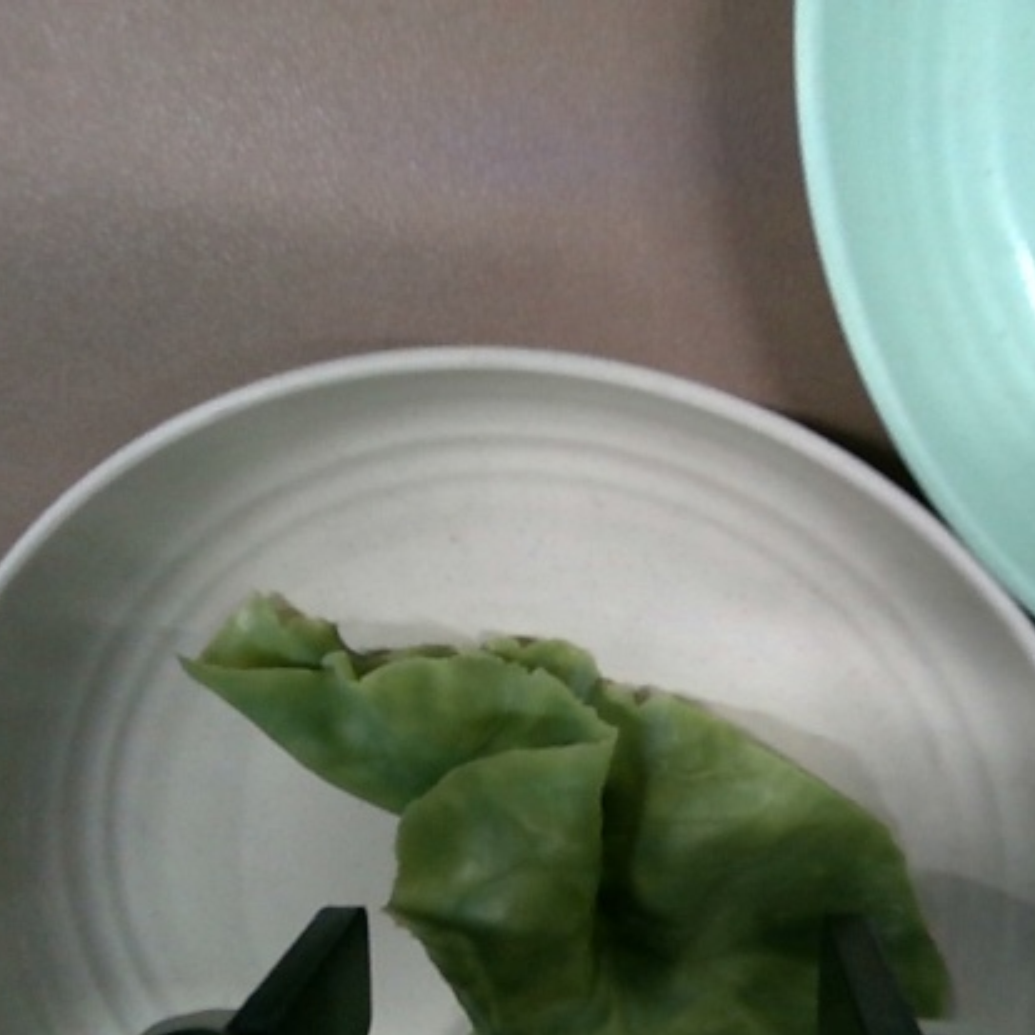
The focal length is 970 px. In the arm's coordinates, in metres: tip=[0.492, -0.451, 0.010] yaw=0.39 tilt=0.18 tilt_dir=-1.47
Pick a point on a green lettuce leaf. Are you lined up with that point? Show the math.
Green lettuce leaf: pixel (648, 938)
Spot straight below the gripper: (594, 977)
Offset right in the picture ≈ 0.010 m
Offset up in the picture ≈ 0.008 m
Picture right, in the arm's axes = (cos(yaw), sin(yaw)) = (cos(0.39), sin(0.39)) = (0.925, 0.380)
Picture up, in the arm's axes = (-sin(yaw), cos(yaw)) = (-0.380, 0.925)
Move = offset right * picture right + offset up * picture up = 0.010 * (0.925, 0.380) + 0.008 * (-0.380, 0.925) = (0.006, 0.011) m
Goal = tip + move = (0.492, -0.451) + (0.006, 0.011) = (0.498, -0.440) m
Distance to move = sqrt(0.006^2 + 0.011^2) = 0.013 m
Lined up (within 0.02 m)? 0.013 < 0.02, so yes
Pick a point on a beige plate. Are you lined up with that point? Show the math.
Beige plate: pixel (98, 603)
Spot straight below the gripper: (594, 977)
Offset right in the picture ≈ -0.075 m
Offset up in the picture ≈ 0.067 m
Picture right, in the arm's axes = (cos(yaw), sin(yaw)) = (cos(0.39), sin(0.39)) = (0.925, 0.380)
Picture up, in the arm's axes = (-sin(yaw), cos(yaw)) = (-0.380, 0.925)
Move = offset right * picture right + offset up * picture up = -0.075 * (0.925, 0.380) + 0.067 * (-0.380, 0.925) = (-0.095, 0.033) m
Goal = tip + move = (0.492, -0.451) + (-0.095, 0.033) = (0.397, -0.418) m
Distance to move = sqrt((-0.095)^2 + 0.033^2) = 0.101 m
Lined up (within 0.02 m)? 0.101 >= 0.02, so no
